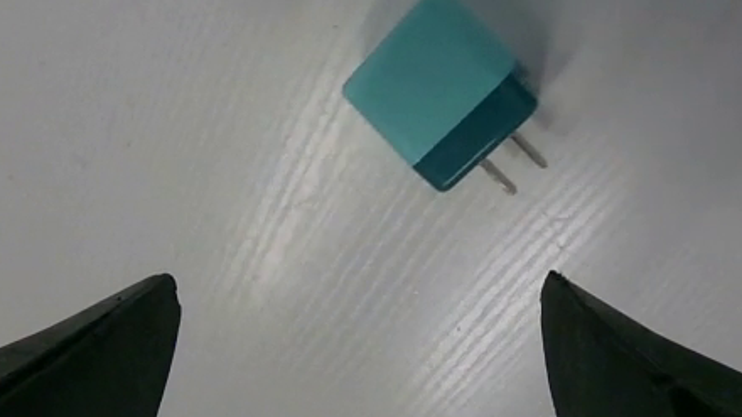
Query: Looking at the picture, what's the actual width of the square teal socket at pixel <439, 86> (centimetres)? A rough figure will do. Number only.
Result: 4
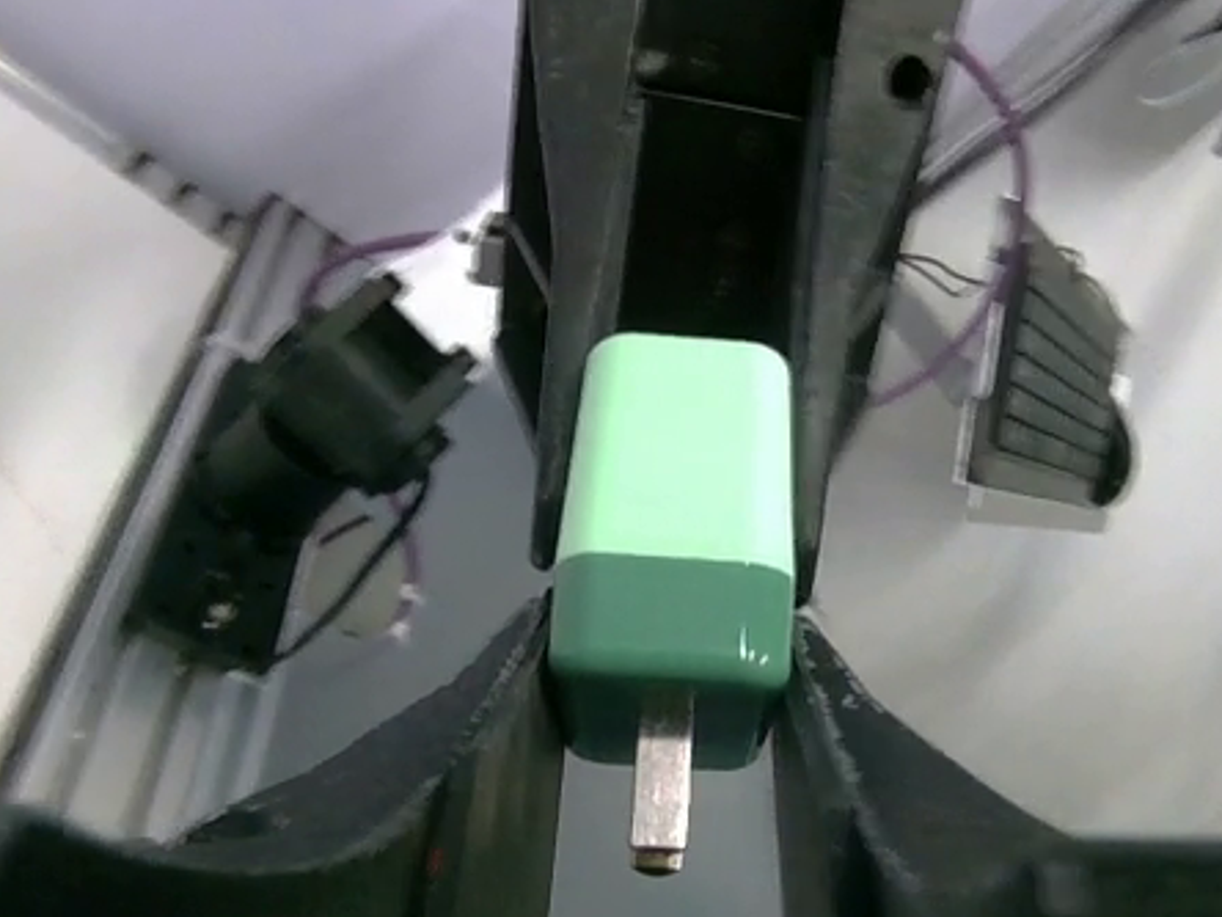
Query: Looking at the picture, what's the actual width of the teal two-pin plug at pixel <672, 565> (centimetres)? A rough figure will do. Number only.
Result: 3
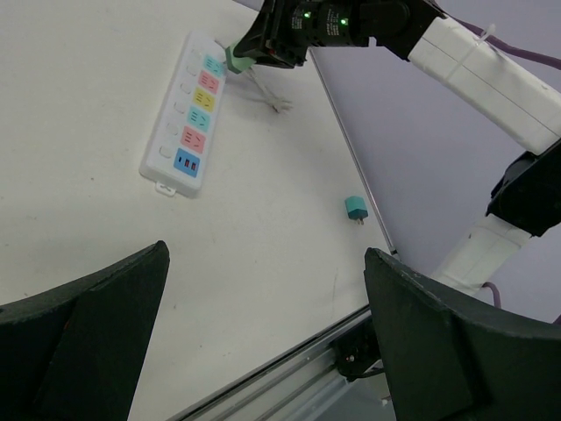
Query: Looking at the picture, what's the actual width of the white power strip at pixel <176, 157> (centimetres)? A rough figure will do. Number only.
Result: 8
